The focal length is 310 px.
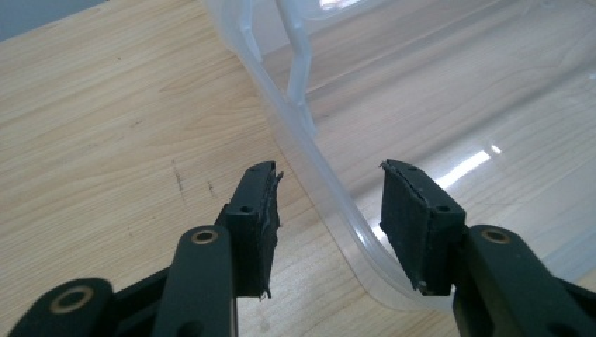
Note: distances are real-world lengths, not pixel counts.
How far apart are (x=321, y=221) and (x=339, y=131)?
0.240 feet

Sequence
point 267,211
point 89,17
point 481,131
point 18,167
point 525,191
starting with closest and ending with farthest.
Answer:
point 267,211 < point 525,191 < point 481,131 < point 18,167 < point 89,17

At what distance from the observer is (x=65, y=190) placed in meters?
0.238

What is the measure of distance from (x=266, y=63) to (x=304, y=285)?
0.641 feet

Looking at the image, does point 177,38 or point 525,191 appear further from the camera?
point 177,38

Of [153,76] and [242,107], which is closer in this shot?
[242,107]

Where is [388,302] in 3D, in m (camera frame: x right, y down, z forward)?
(0.052, 0.078, 0.175)

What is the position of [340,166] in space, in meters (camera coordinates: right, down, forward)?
(0.031, -0.001, 0.221)

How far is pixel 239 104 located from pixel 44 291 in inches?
7.47

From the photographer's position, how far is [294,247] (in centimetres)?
19.7

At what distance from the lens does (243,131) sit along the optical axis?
246mm

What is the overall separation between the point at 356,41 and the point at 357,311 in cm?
22.7

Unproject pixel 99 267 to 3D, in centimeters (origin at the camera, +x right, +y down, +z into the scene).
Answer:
(-13.5, 6.7, 20.5)

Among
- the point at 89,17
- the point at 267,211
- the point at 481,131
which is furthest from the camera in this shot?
the point at 89,17

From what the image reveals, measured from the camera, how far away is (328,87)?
258 mm

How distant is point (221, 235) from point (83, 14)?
1.341 feet

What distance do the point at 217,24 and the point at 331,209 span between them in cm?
23.3

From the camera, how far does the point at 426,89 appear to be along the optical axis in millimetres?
246

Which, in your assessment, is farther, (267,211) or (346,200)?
(346,200)

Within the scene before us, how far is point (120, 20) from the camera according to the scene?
1.107 feet

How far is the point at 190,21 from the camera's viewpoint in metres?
0.322

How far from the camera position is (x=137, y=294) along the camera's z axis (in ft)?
0.211

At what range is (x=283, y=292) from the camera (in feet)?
0.605
